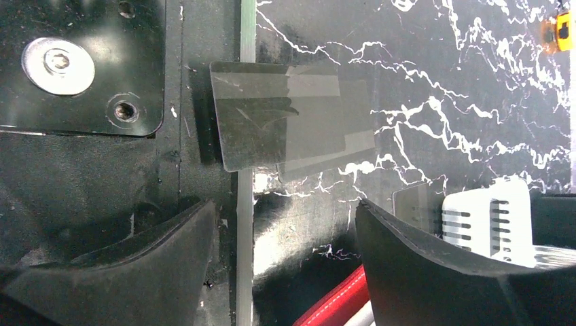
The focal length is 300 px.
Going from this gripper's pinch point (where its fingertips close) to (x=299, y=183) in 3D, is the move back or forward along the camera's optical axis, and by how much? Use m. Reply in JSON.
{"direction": "forward", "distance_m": 0.022}

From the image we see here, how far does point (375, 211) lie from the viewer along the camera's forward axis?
12.1 centimetres

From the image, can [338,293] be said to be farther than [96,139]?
Yes

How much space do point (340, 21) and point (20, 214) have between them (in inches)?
7.60

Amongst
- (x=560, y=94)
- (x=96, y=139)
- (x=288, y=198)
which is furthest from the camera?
(x=560, y=94)

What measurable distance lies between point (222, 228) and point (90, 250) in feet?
0.19

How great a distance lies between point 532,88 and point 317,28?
42.7 cm

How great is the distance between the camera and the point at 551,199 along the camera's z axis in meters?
0.40

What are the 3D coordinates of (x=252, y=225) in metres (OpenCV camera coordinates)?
(-0.019, 0.031, 0.153)

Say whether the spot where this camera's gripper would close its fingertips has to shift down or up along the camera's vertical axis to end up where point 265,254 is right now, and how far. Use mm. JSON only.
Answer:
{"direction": "down", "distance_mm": 28}

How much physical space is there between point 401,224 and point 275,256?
0.257 ft

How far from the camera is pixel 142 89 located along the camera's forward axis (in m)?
0.12

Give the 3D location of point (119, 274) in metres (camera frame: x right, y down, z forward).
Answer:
(-0.037, 0.024, 0.064)

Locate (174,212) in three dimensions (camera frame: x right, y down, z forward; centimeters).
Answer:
(-5.2, 2.1, 13.4)

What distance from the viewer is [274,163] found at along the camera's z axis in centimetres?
16.1

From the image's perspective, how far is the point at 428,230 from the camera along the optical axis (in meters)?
0.25

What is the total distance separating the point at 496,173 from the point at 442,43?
176mm

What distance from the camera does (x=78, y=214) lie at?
0.363 feet

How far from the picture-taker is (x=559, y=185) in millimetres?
515

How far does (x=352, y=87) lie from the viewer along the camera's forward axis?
0.20 m

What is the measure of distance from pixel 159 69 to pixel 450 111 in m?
0.26

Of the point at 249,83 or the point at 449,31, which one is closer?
the point at 249,83

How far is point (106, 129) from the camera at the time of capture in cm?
11.1

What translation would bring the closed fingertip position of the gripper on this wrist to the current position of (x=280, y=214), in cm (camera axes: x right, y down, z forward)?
(-0.2, 0.8, 1.4)

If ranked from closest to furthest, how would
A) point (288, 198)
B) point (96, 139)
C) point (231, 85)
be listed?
point (96, 139)
point (231, 85)
point (288, 198)

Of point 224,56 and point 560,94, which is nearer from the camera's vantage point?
point 224,56

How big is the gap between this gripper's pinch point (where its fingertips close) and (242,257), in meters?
0.04
